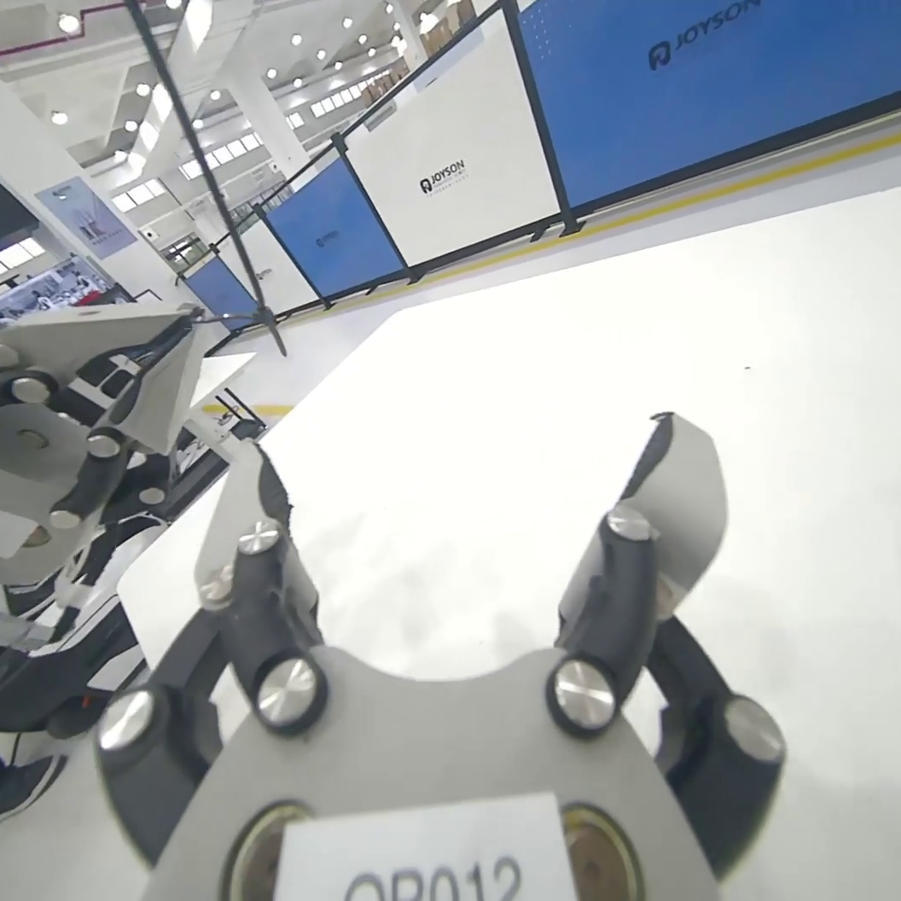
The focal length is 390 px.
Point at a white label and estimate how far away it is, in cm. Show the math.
Position in the image: (502, 849)
Endpoints: (282, 847), (565, 847)
Span in pixels = 565 - 282 = 283 px
Physical span ≈ 3.1 cm
Depth = focal length × physical span / span in pixels = 390 × 3.1 / 283 = 4.3 cm
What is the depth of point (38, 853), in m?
1.079
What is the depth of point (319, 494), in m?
0.390
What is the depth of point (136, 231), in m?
3.946
